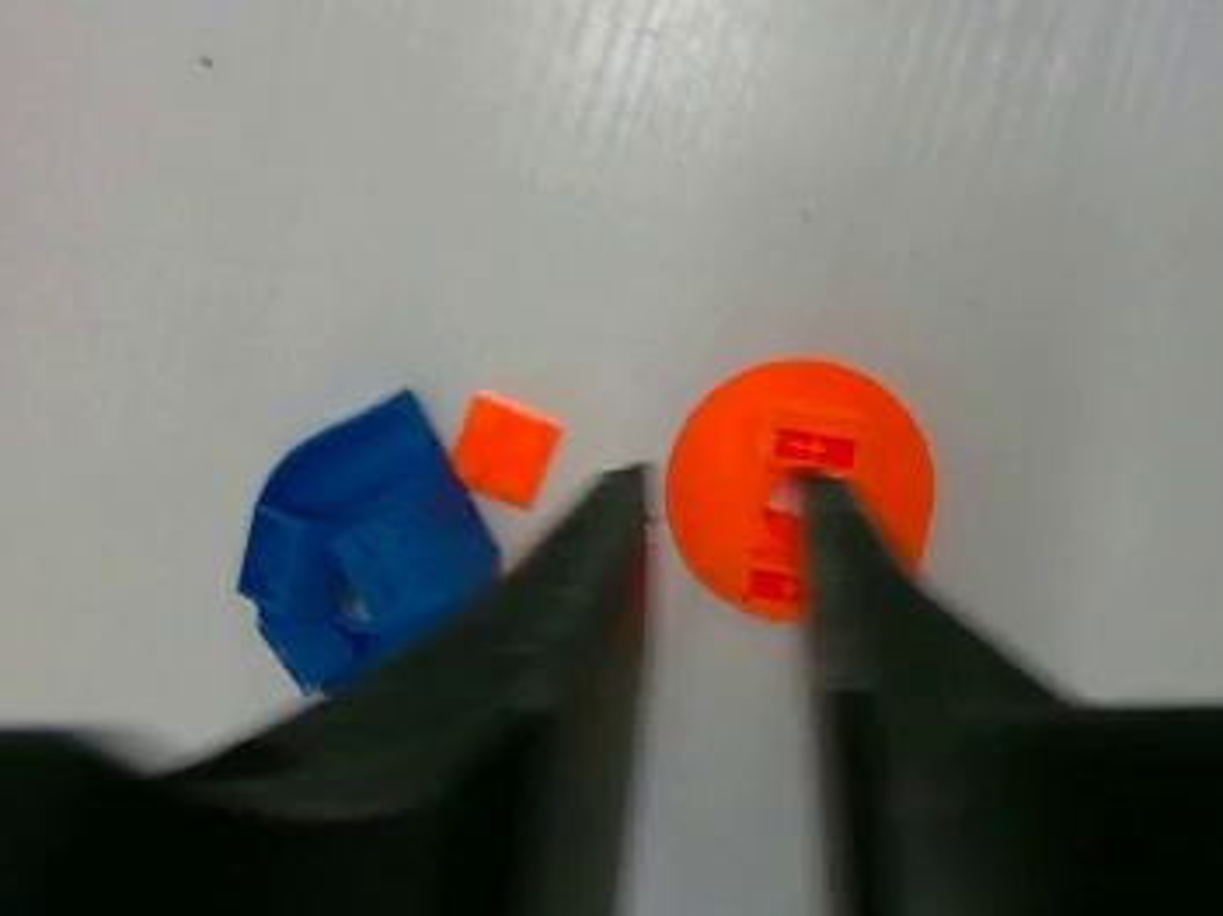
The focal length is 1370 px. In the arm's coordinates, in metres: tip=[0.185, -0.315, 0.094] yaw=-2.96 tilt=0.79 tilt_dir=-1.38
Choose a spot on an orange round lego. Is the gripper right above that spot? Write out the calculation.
Orange round lego: pixel (789, 419)
Going straight down, the gripper lands at: (747, 402)
Error right in the image: about 0.007 m
Error up in the image: about -0.002 m
Image right, in the arm's axes = (cos(yaw), sin(yaw)) = (cos(-2.96), sin(-2.96)) = (-0.984, -0.181)
Image up, in the arm's axes = (-sin(yaw), cos(yaw)) = (0.181, -0.984)
Move = error right * image right + error up * image up = 0.007 * (-0.984, -0.181) + (-0.002) * (0.181, -0.984) = (-0.007, 0.001) m
Target = tip + move = (0.185, -0.315) + (-0.007, 0.001) = (0.178, -0.314) m
Length of the move = sqrt((-0.007)^2 + 0.001^2) = 0.007 m
Lined up (within 0.02 m)? 0.007 < 0.02, so yes
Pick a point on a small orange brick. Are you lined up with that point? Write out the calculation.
Small orange brick: pixel (503, 454)
Going straight down, the gripper lands at: (747, 402)
Error right in the image: about -0.043 m
Error up in the image: about -0.008 m
Image right, in the arm's axes = (cos(yaw), sin(yaw)) = (cos(-2.96), sin(-2.96)) = (-0.984, -0.181)
Image up, in the arm's axes = (-sin(yaw), cos(yaw)) = (0.181, -0.984)
Move = error right * image right + error up * image up = -0.043 * (-0.984, -0.181) + (-0.008) * (0.181, -0.984) = (0.041, 0.016) m
Target = tip + move = (0.185, -0.315) + (0.041, 0.016) = (0.226, -0.299) m
Length of the move = sqrt(0.041^2 + 0.016^2) = 0.044 m
Lined up (within 0.02 m)? 0.044 >= 0.02, so no
